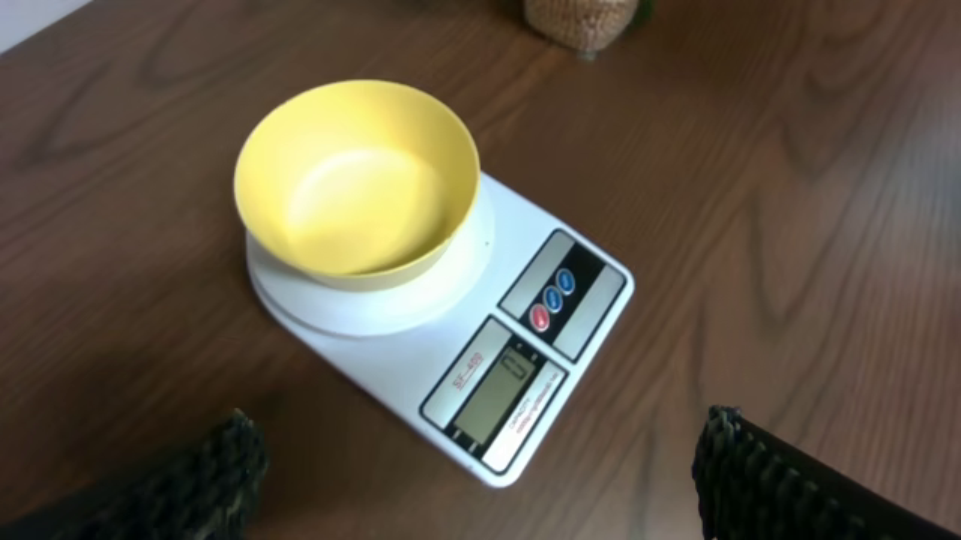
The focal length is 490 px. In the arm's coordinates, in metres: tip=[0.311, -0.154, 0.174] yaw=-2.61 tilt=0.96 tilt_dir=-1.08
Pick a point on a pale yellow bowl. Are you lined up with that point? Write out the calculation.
Pale yellow bowl: at (358, 173)
Going straight down, the gripper lands at: (462, 500)
Gap right in the image ≈ -0.067 m
Gap up in the image ≈ 0.173 m
Image right, in the arm's axes = (cos(yaw), sin(yaw)) = (cos(-2.61), sin(-2.61)) = (-0.862, -0.507)
Image up, in the arm's axes = (-sin(yaw), cos(yaw)) = (0.507, -0.862)
Move = gap right × image right + gap up × image up = -0.067 × (-0.862, -0.507) + 0.173 × (0.507, -0.862) = (0.145, -0.115) m
Goal = tip + move = (0.311, -0.154) + (0.145, -0.115) = (0.456, -0.269) m
Length of the move = √(0.145² + (-0.115)²) = 0.185 m
Lined up (within 0.02 m)? 0.185 ≥ 0.02, so no
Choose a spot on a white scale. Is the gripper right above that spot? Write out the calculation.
White scale: at (469, 344)
Going straight down, the gripper lands at: (462, 500)
Gap right in the image ≈ 0.002 m
Gap up in the image ≈ 0.078 m
Image right, in the arm's axes = (cos(yaw), sin(yaw)) = (cos(-2.61), sin(-2.61)) = (-0.862, -0.507)
Image up, in the arm's axes = (-sin(yaw), cos(yaw)) = (0.507, -0.862)
Move = gap right × image right + gap up × image up = 0.002 × (-0.862, -0.507) + 0.078 × (0.507, -0.862) = (0.038, -0.068) m
Goal = tip + move = (0.311, -0.154) + (0.038, -0.068) = (0.349, -0.222) m
Length of the move = √(0.038² + (-0.068)²) = 0.078 m
Lined up (within 0.02 m)? 0.078 ≥ 0.02, so no
